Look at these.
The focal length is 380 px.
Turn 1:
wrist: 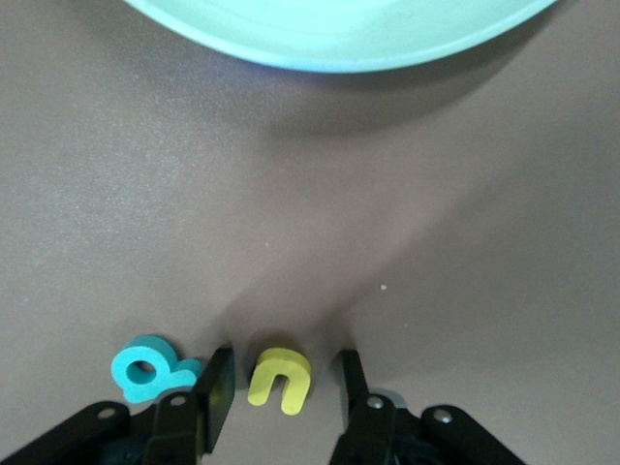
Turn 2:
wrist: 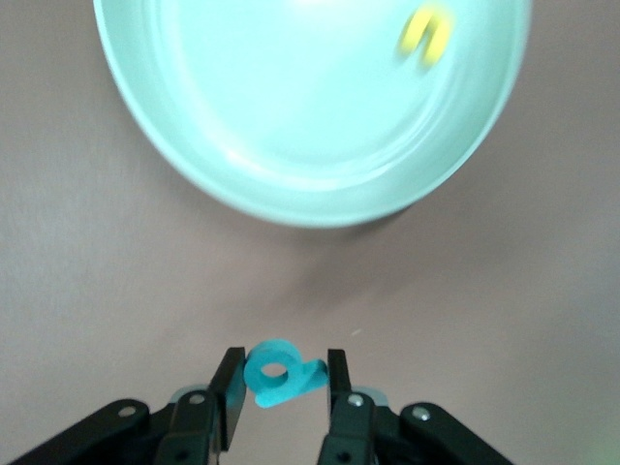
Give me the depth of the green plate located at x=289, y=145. 19.8 centimetres
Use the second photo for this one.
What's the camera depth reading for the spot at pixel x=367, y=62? 19.6 centimetres
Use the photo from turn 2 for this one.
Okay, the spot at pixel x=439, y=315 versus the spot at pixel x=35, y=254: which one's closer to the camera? the spot at pixel x=35, y=254
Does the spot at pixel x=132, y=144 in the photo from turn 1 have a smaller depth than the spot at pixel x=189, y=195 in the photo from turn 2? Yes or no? yes
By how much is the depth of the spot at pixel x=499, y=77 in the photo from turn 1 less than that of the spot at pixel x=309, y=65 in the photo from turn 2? 6.6 centimetres
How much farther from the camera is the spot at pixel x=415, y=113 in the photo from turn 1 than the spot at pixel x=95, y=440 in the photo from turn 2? 3.6 centimetres
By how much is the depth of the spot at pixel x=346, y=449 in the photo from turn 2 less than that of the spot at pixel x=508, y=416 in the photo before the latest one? 7.2 centimetres
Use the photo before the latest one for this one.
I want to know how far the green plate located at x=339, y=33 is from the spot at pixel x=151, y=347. 13.3 centimetres
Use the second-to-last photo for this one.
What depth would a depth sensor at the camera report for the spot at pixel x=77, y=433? 9.7 centimetres
